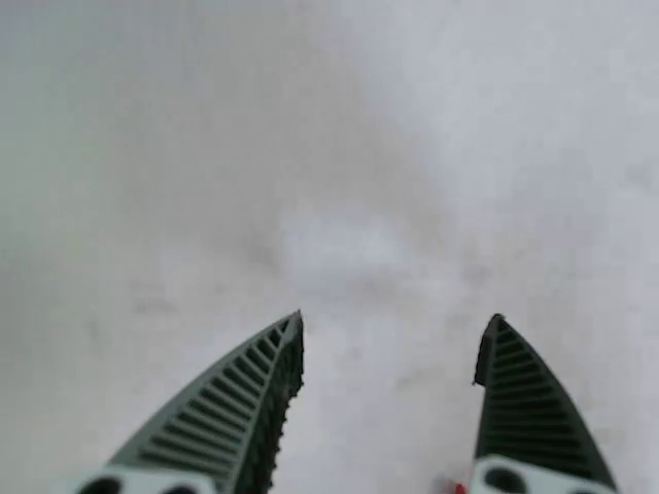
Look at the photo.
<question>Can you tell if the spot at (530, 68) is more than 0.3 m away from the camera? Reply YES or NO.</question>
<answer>NO.</answer>
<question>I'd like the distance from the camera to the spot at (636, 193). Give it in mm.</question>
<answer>145 mm.</answer>
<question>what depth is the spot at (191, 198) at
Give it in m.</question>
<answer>0.130 m.</answer>
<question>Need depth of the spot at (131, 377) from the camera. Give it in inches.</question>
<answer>5.4 in.</answer>
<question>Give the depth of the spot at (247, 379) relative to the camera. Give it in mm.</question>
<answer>98 mm.</answer>
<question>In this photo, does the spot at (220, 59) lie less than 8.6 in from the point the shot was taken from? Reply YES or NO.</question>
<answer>YES.</answer>
